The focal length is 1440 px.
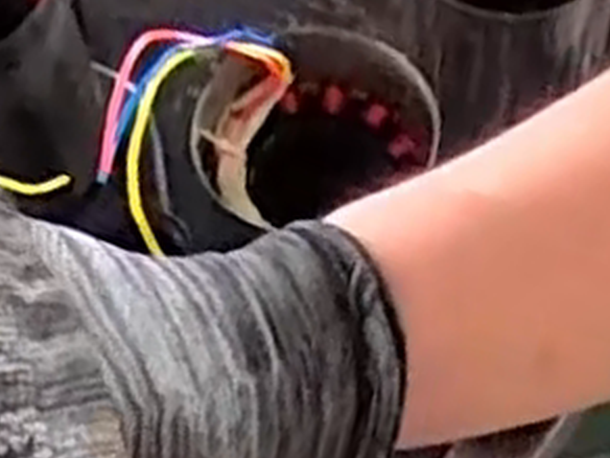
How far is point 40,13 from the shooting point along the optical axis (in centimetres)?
62.0

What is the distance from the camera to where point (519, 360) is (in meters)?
0.338

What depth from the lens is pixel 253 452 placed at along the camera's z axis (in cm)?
31.6

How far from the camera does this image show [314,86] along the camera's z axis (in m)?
0.580

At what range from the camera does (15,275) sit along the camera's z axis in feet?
0.519

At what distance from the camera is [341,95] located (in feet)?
1.906

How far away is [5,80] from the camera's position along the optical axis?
60.1cm

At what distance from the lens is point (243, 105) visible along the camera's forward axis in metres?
0.565

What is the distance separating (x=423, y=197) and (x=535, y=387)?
0.053m

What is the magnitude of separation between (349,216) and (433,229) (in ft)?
0.078

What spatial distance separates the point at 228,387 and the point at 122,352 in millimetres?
28

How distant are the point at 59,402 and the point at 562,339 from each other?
201mm

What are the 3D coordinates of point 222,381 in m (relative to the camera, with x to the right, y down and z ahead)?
(-0.017, 0.032, 0.306)

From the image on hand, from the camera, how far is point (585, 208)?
0.329m

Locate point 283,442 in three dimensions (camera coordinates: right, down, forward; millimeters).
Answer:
(-5, 46, 320)

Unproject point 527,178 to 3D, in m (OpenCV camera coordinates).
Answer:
(0.051, -0.012, 0.332)

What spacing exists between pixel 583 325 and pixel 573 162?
0.124 feet
